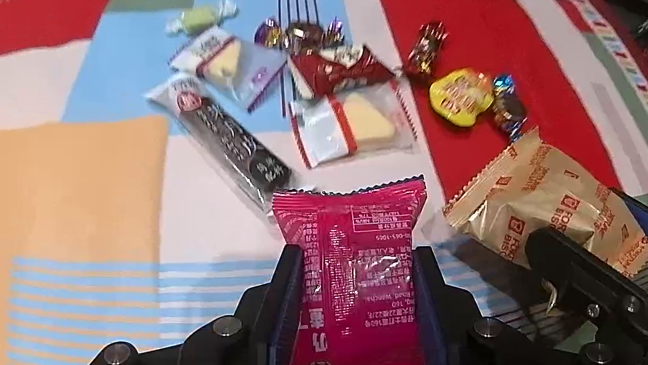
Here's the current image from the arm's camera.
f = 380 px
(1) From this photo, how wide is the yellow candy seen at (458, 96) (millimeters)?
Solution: The yellow candy seen at (458, 96) has a width of 31 millimeters.
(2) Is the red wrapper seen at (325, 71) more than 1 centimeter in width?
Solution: Yes.
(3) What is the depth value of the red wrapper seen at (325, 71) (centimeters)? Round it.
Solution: The camera sees the red wrapper seen at (325, 71) at a depth of 20 centimeters.
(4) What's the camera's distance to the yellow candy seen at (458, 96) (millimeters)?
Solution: The yellow candy seen at (458, 96) sits 216 millimeters from the camera.
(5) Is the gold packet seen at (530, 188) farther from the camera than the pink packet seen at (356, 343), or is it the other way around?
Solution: Of the gold packet seen at (530, 188) and the pink packet seen at (356, 343), the more distant from the viewpoint is the gold packet.
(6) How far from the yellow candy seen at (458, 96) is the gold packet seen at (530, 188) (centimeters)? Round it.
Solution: The distance separating the gold packet seen at (530, 188) and the yellow candy seen at (458, 96) is roughly 9 centimeters.
